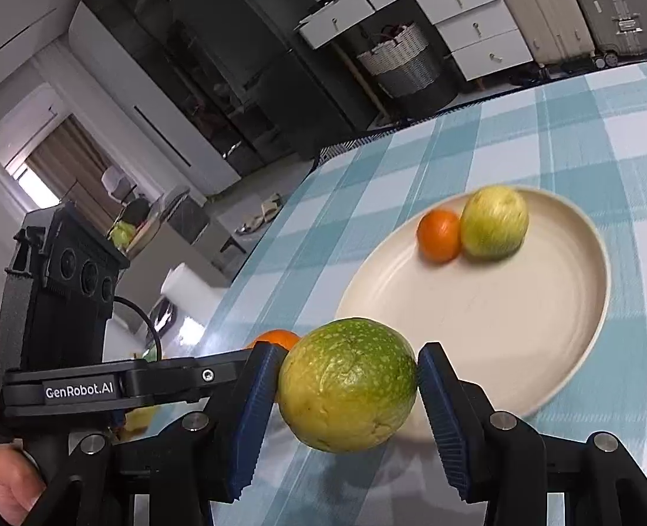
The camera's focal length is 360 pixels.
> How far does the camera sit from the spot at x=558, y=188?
around 26 cm
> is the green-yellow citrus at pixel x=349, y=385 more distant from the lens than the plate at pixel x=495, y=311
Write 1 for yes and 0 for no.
0
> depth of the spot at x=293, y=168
around 249 cm
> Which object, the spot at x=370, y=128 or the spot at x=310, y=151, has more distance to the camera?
the spot at x=310, y=151
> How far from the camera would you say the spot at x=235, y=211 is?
around 269 cm
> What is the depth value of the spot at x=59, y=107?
around 305 cm
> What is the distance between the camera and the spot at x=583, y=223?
around 19 cm
